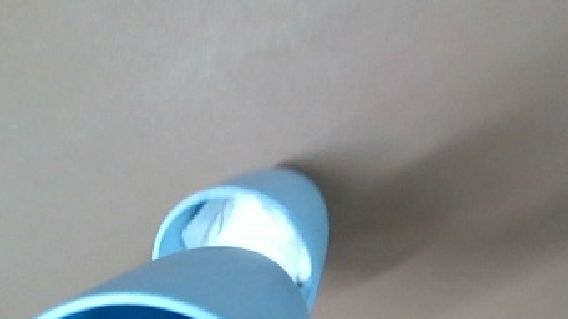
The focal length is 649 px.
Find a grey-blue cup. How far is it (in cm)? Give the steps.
Position in the image: (286, 218)
Edges: (182, 201), (326, 247)
Size in pixels = √((326 - 182)² + (247 - 201)²) = 151 px
Actual size ≈ 7.8 cm
Distance = focal length × actual size / size in pixels = 649 × 7.8 / 151 = 33.5 cm
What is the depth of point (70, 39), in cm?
38.0
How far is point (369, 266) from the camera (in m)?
0.40
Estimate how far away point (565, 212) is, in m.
0.38
